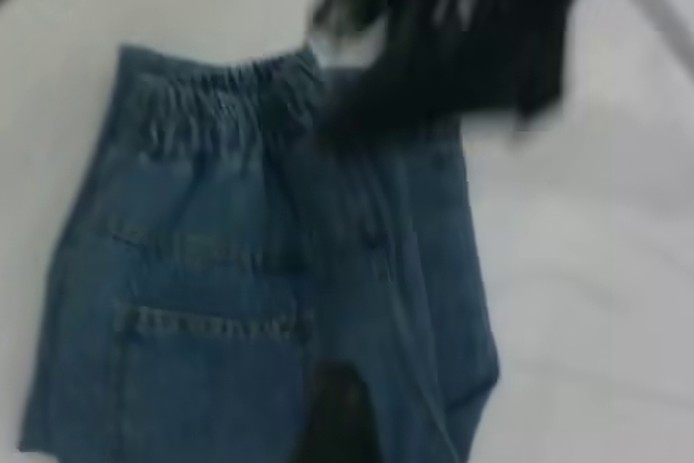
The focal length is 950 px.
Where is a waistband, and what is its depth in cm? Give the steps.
Location: (175, 105)
Endpoints: (115, 101), (321, 104)
Size in the image = sqrt((321 - 115)^2 + (104 - 101)^2) = 206 px
True size ≈ 13.3 cm
Depth = focal length * true size / size in the image = 950 * 13.3 / 206 = 61.3 cm
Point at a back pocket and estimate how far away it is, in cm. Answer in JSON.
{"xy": [210, 387], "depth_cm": 53.8}
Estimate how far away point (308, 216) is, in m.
0.571
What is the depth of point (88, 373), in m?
0.544
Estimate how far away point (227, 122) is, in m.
0.598
